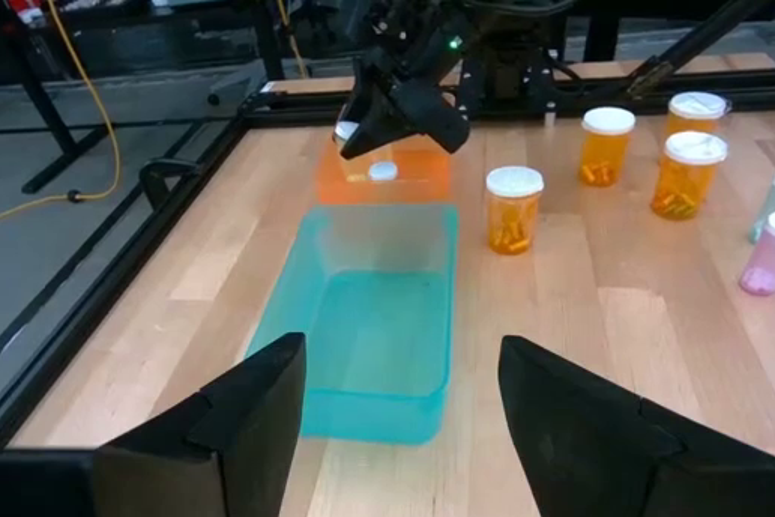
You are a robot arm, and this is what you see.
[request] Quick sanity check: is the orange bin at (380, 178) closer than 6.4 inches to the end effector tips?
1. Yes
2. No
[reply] 2
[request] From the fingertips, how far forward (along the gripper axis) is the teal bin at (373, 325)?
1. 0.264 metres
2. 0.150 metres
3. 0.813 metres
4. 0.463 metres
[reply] 1
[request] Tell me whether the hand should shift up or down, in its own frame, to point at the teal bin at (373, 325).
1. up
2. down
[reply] 2
